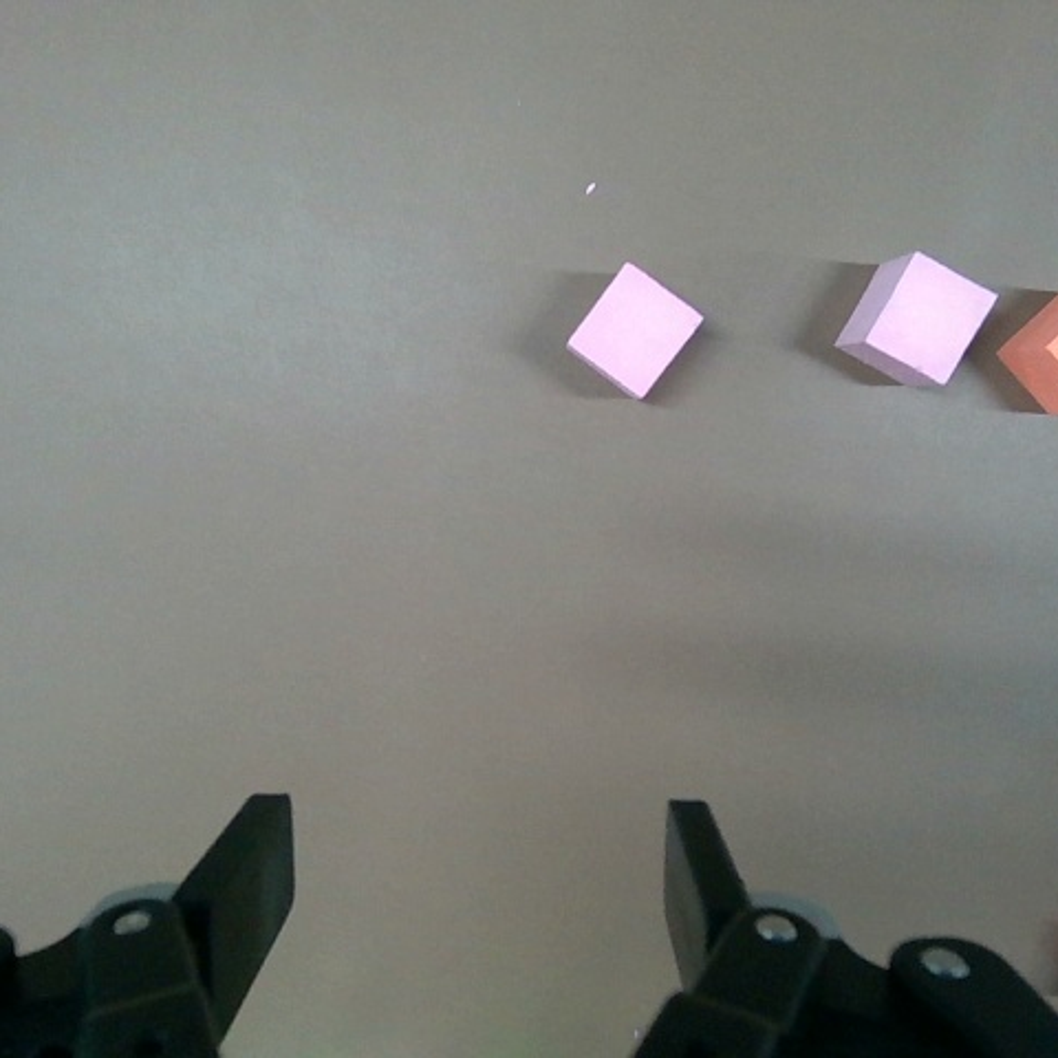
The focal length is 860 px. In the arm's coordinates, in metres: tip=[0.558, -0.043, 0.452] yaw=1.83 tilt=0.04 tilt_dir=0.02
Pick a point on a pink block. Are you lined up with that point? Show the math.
Pink block: pixel (640, 325)
Going straight down, the gripper lands at: (524, 544)
Gap right in the image ≈ 0.076 m
Gap up in the image ≈ 0.146 m
Image right, in the arm's axes = (cos(yaw), sin(yaw)) = (cos(1.83), sin(1.83)) = (-0.256, 0.967)
Image up, in the arm's axes = (-sin(yaw), cos(yaw)) = (-0.967, -0.256)
Move = gap right × image right + gap up × image up = 0.076 × (-0.256, 0.967) + 0.146 × (-0.967, -0.256) = (-0.161, 0.036) m
Goal = tip + move = (0.558, -0.043) + (-0.161, 0.036) = (0.397, -0.007) m
Length of the move = √((-0.161)² + 0.036²) = 0.165 m
Lined up (within 0.02 m)? 0.165 ≥ 0.02, so no
